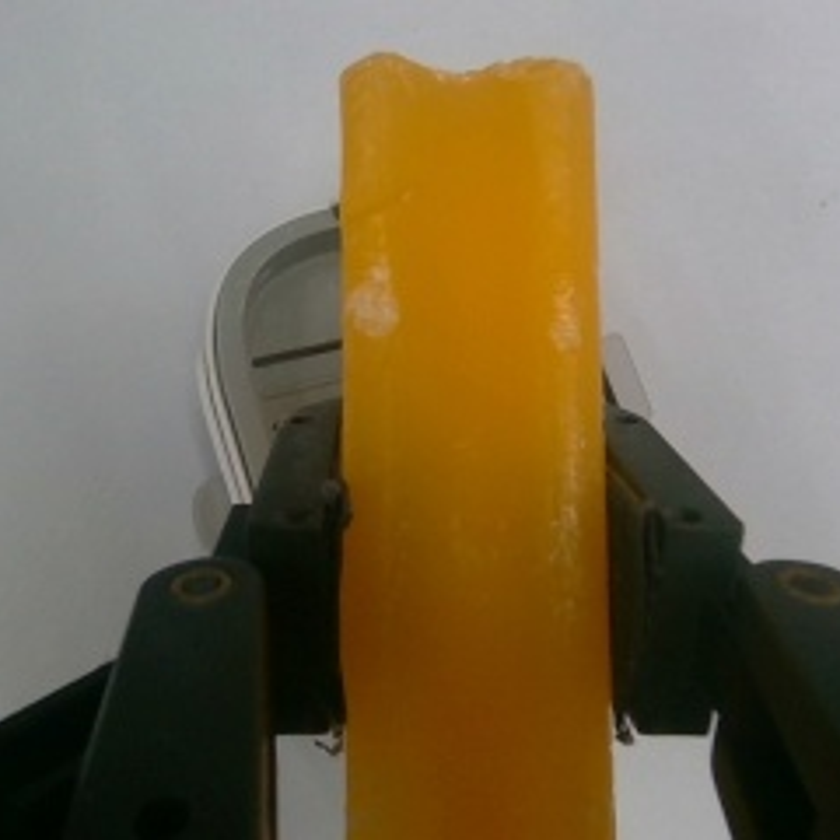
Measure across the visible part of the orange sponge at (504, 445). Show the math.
Real size ≈ 3.0 cm
Opposite edges: (340, 449), (602, 443)
Size in the image = √((602 − 340)² + (449 − 443)²) = 262 px
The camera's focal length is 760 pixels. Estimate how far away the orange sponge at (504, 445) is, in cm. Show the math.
Depth = focal length × real size / size in the image = 760 × 3.0 / 262 = 8.7 cm
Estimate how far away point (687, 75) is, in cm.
24.2
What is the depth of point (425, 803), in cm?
8.3
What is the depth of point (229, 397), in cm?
17.1
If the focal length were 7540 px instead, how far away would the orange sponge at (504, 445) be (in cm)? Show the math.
Depth = focal length × real size / size in the image = 7540 × 3.0 / 262 = 86.3 cm
